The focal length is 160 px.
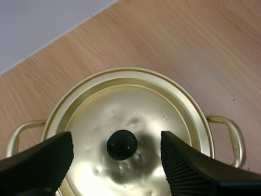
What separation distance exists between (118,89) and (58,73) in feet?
0.417

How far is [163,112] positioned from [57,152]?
95 mm

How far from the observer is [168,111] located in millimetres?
152

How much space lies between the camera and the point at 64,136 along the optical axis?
108mm

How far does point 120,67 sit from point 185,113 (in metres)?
0.076

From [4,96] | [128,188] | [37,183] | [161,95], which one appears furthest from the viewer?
[4,96]

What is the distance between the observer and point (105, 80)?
157 mm

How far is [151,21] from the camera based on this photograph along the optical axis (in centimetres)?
25.8

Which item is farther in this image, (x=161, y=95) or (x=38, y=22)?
(x=38, y=22)

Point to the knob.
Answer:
(121,144)

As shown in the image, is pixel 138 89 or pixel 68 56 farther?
pixel 68 56

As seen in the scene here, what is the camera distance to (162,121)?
14.9 centimetres

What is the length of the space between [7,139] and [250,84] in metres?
0.351

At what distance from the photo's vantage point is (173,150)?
0.089 metres

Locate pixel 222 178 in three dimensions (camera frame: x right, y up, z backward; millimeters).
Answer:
(30, -27, -53)

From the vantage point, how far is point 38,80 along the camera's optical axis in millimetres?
233

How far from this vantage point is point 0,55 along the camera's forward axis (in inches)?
9.53

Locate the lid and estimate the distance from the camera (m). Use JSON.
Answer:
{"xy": [134, 110], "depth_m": 0.150}

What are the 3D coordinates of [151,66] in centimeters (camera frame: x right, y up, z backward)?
(2.8, 4.6, -23.8)
